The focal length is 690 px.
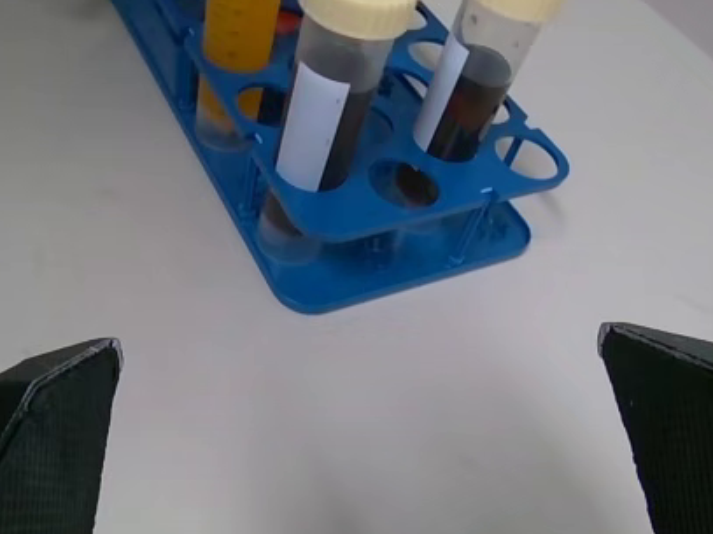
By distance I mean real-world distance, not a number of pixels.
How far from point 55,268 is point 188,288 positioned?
50mm

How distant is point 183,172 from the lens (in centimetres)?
30.0

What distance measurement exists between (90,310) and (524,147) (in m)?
0.227

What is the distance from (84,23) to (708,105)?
375 mm

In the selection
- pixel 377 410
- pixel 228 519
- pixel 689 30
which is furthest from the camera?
pixel 689 30

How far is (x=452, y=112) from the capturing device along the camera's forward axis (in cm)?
26.6

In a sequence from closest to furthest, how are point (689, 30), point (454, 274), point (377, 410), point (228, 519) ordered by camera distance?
point (228, 519) → point (377, 410) → point (454, 274) → point (689, 30)

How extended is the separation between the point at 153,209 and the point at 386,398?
12.3 cm

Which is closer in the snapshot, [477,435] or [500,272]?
[477,435]

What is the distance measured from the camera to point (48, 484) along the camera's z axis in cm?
6.9

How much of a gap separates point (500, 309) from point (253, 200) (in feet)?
0.370

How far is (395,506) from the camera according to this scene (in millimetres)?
224

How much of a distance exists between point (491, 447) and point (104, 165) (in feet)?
0.639

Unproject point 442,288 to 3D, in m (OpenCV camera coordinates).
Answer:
(0.036, 0.009, 0.296)

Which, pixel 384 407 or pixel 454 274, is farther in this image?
pixel 454 274

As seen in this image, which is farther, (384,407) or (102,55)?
(102,55)

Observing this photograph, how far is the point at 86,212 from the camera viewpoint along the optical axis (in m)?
0.271

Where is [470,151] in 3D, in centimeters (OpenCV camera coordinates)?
(4.4, -4.5, 27.7)

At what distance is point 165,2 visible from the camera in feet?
0.985

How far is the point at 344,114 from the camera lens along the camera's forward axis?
0.224m

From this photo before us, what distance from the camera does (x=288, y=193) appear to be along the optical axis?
0.803ft

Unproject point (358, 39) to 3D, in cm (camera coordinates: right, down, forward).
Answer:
(0.0, -6.5, 20.3)

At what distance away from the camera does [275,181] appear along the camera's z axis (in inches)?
9.72
